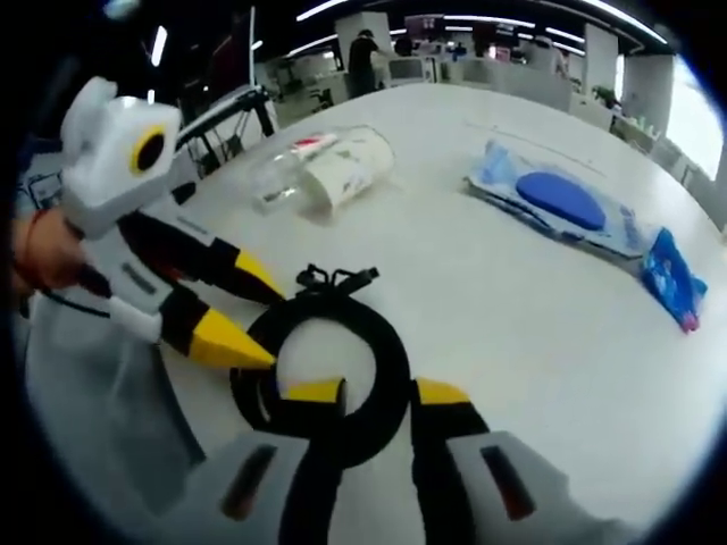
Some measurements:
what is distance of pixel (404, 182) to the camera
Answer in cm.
25.0
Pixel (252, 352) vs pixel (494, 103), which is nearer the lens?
pixel (252, 352)
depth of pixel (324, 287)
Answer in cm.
15.8
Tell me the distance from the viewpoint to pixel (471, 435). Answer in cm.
6.5
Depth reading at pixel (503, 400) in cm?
10.8
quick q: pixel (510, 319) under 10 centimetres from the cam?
No.
